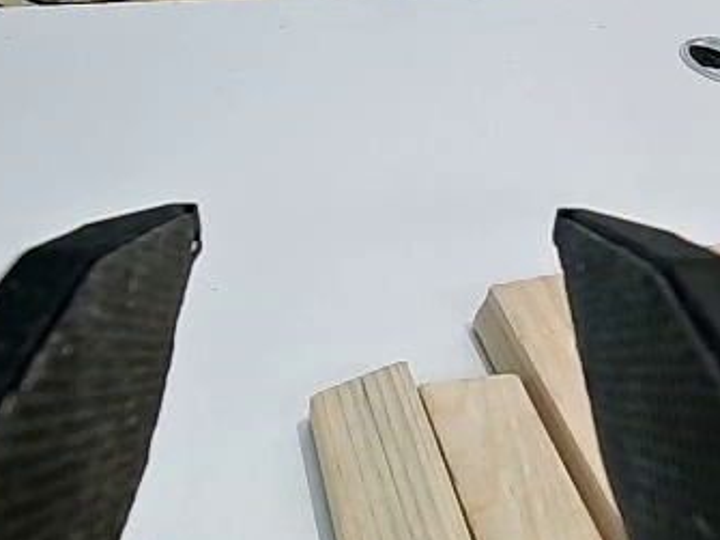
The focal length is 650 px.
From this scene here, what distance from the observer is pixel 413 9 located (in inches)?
17.51

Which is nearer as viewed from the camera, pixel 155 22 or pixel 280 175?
pixel 280 175

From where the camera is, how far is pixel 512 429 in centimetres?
21.1

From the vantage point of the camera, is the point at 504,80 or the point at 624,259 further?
the point at 504,80

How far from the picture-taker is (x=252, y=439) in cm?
23.4

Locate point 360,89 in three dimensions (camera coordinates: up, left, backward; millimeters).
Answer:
(108, 0, -380)

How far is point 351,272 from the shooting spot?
28.7 centimetres

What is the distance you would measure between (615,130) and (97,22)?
0.332m

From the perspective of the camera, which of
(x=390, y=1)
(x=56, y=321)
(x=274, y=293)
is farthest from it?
(x=390, y=1)

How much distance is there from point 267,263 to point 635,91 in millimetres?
256

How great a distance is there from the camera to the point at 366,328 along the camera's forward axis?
0.876ft

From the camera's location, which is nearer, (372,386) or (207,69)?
(372,386)

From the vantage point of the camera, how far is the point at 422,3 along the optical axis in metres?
0.452

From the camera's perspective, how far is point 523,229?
12.15 inches

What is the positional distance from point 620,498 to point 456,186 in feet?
0.839

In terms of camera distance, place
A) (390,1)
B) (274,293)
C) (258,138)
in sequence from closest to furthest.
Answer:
1. (274,293)
2. (258,138)
3. (390,1)

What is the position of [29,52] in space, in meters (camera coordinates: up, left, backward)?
(0.132, 0.201, -0.392)

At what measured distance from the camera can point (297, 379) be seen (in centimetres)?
25.1

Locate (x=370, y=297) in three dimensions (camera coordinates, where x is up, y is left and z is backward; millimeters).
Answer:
(-11, -5, -278)

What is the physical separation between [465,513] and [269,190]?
0.182 metres

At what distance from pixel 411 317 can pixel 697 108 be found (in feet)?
0.789

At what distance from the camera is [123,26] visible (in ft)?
1.361
